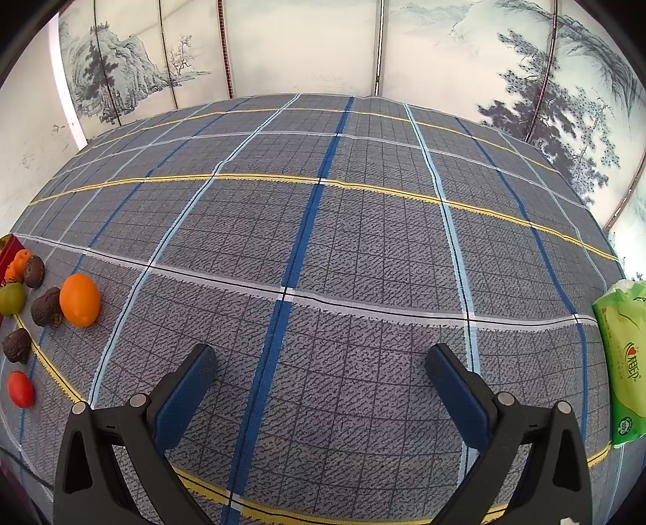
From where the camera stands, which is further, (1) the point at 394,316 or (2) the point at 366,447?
(1) the point at 394,316

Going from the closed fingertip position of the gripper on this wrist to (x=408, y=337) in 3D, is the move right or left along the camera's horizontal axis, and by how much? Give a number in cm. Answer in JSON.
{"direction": "right", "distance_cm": 4.2}

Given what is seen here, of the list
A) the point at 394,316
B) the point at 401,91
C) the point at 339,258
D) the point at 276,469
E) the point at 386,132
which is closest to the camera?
the point at 276,469

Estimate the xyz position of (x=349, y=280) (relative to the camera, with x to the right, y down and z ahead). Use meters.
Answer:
(0.015, 0.003, 0.138)

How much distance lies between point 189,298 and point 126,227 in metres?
0.122

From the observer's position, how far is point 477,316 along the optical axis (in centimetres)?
12.2

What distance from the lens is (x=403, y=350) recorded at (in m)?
0.113

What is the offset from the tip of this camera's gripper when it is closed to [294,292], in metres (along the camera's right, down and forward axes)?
(-0.016, -0.026, 0.004)

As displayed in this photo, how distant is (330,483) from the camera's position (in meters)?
0.076

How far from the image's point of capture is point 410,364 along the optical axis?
0.357 ft

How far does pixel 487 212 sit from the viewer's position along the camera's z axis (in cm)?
17.9

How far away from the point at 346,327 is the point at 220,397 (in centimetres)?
7.0

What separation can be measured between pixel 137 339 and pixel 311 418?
0.108m

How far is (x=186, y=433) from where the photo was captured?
3.40 inches

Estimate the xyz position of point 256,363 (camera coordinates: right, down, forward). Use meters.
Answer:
(-0.031, 0.042, 0.110)

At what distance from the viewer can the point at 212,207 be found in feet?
0.587

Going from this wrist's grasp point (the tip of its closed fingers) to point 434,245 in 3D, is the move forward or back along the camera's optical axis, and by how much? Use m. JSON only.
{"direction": "forward", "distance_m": 0.025}

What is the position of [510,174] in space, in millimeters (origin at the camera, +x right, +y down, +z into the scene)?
(245, -129, 234)

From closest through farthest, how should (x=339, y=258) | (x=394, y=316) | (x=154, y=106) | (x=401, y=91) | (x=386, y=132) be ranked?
1. (x=394, y=316)
2. (x=339, y=258)
3. (x=386, y=132)
4. (x=401, y=91)
5. (x=154, y=106)

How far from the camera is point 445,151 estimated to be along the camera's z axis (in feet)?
0.812

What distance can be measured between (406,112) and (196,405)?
45.8cm

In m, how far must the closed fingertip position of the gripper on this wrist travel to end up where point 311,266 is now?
0.044

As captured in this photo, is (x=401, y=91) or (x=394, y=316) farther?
(x=401, y=91)

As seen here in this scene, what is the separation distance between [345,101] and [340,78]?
0.374 metres

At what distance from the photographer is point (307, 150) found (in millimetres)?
231

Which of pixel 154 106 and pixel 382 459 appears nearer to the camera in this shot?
pixel 382 459

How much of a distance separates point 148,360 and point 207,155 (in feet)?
0.750
